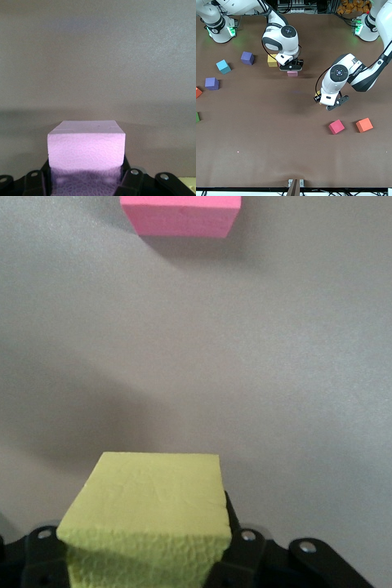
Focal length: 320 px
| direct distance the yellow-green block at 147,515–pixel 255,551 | 39 millimetres |
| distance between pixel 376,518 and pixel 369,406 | 98 millimetres |
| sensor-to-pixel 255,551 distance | 106 millimetres |
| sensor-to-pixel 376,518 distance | 267 millimetres |
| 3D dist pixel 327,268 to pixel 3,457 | 279 millimetres |
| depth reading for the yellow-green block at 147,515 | 113 millimetres |
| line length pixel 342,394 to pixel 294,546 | 161 millimetres |
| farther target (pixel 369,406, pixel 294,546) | pixel 369,406 |
